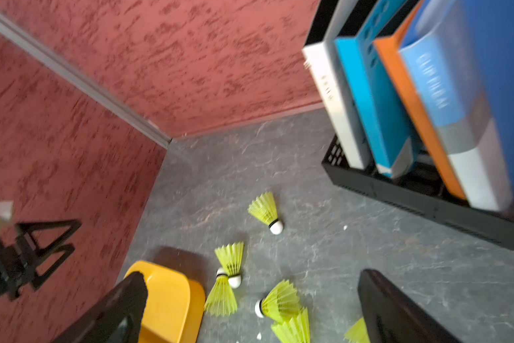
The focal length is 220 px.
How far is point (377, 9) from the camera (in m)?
0.190
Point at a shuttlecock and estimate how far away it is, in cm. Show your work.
Location: (278, 306)
Endpoints: (268, 316), (296, 291)
Span in pixels = sqrt((296 - 268)**2 + (316 - 291)**2) = 38 px
True span ~ 6.4 cm
Depth = focal length * true span / span in pixels = 220 * 6.4 / 38 = 37.1 cm
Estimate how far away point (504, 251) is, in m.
0.296
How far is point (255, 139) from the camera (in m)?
0.646
